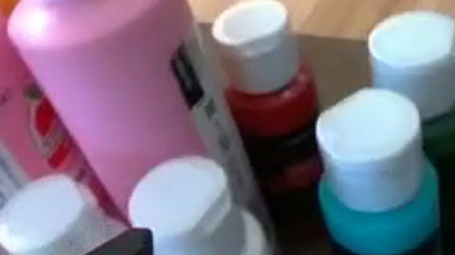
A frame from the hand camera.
Prompt: In a Cartesian frame with y pointing up over the image, would subtracting the y of the pink bottle at x=104, y=36 from the y of the white cap at x=369, y=129 give a negative or positive number?
Response: Negative.

Prompt: With the camera turning leftward, would whatever is at the centre of the current view leave the shot earlier or later than the pink bottle at x=104, y=36?
Response: Earlier.

Prompt: From the camera's view, which of the two is not the leftmost: the white cap at x=369, y=129 or the pink bottle at x=104, y=36?
Response: The white cap.

Prompt: Plotting raw top-origin pixel (x, y) centers on a standard y-up chart, which point sits nearer the chart's top, the small blue bottle at x=380, y=208 or the white cap at x=369, y=129?
Response: The small blue bottle.

